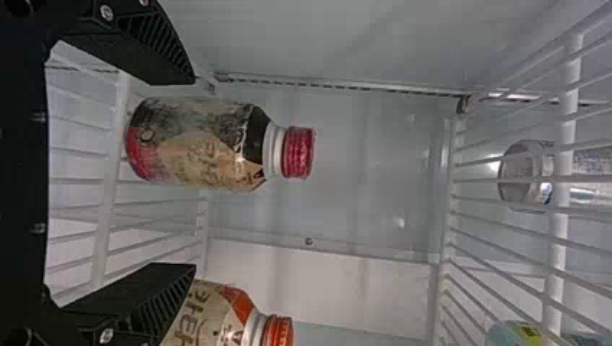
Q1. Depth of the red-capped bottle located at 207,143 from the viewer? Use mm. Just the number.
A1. 208

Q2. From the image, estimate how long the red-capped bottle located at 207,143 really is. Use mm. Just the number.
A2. 130

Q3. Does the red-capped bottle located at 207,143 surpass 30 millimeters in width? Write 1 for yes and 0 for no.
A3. 1

